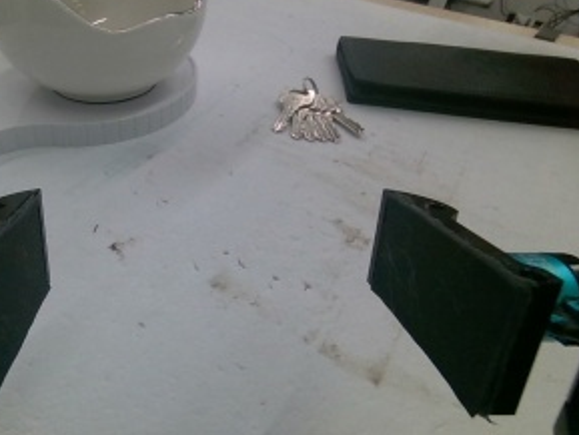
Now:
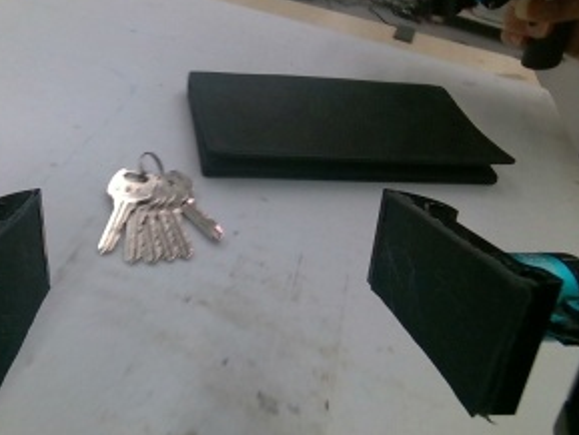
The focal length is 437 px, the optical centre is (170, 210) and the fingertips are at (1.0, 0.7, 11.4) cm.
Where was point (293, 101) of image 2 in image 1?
[427, 59]
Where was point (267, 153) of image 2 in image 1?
[402, 85]
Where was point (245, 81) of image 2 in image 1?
[385, 44]
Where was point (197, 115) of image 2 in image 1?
[344, 64]
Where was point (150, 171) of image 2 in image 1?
[311, 88]
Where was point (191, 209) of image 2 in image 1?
[339, 115]
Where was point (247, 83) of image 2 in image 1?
[387, 46]
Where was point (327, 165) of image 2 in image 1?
[453, 102]
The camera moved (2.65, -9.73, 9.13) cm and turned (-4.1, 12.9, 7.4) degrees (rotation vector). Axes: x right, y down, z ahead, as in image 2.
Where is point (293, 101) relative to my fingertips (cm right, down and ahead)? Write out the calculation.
In image 1: (427, 59)
Lens distortion: small
Corrected for the turn = (427, 59) rotated by (4.1, -12.9, -7.4) degrees = (292, 15)
Parallax in y = 15 − 101 = -86 px
Pixels from centre = 15 − 210 = -195 px
Depth = (focal length × move down − pixels from centre × move ahead) / parallax = (437 × (-9.73) − (-195) × 9.13) / (-86) = (-4252.01 − (-1780.35)) / (-86) = -2471.66 / (-86) = 28.7 cm
Right of the camera = (x − centre x) × depth / focal length = (293 − 170) × 28.7 / 437 = 8.1 cm
Down from the camera = (y − centre y) × depth / focal length = (101 − 210) × 28.7 / 437 = -7.2 cm
From the fingertips = (right, down, depth) − fingertips = (8.1, -7.2, 28.7) − (1.0, 0.7, 11.4) = (7.1, -7.9, 17.3) cm
Between the fingers? no
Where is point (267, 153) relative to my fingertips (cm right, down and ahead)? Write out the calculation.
In image 1: (402, 85)
Lens distortion: small
Corrected for the turn = (402, 85) rotated by (4.1, -12.9, -7.4) degrees = (273, 41)
Parallax in y = 41 − 153 = -112 px
Pixels from centre = 41 − 210 = -169 px
Depth = (focal length × move down − pixels from centre × move ahead) / parallax = (437 × (-9.73) − (-169) × 9.13) / (-112) = (-4252.01 − (-1542.97)) / (-112) = -2709.04 / (-112) = 24.2 cm
Right of the camera = (x − centre x) × depth / focal length = (267 − 170) × 24.2 / 437 = 5.4 cm
Down from the camera = (y − centre y) × depth / focal length = (153 − 210) × 24.2 / 437 = -3.2 cm
From the fingertips = (right, down, depth) − fingertips = (5.4, -3.2, 24.2) − (1.0, 0.7, 11.4) = (4.4, -3.9, 12.8) cm
Between the fingers? no
